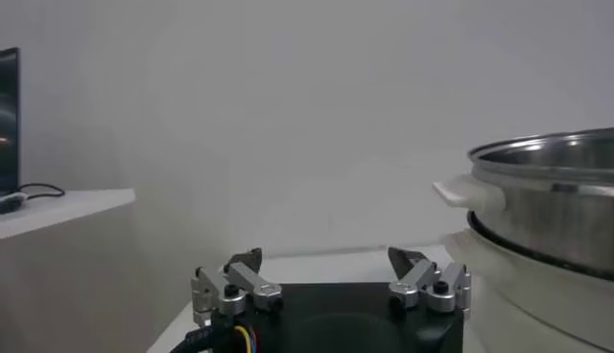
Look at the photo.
Q1. If I drew a straight line from the point at <446, 86> to the point at <453, 223>, how long would it be in cm? Round it. Digits only.
A1. 27

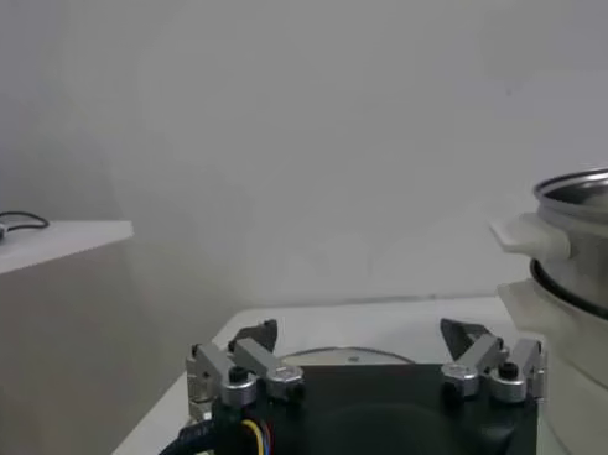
Q2. If I drew a straight line from the point at <29, 348> to the point at <379, 114>, how long would it be in cm? Round it. Digits only.
A2. 84

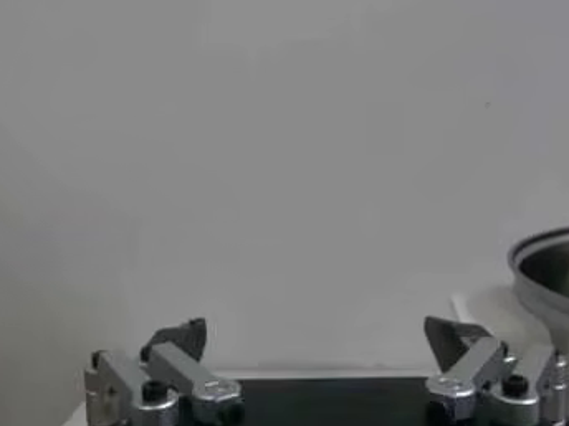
Q3. If I drew a straight line from the point at <381, 61> to the point at <174, 61>, how long would it be in cm? Round it. Digits only.
A3. 25

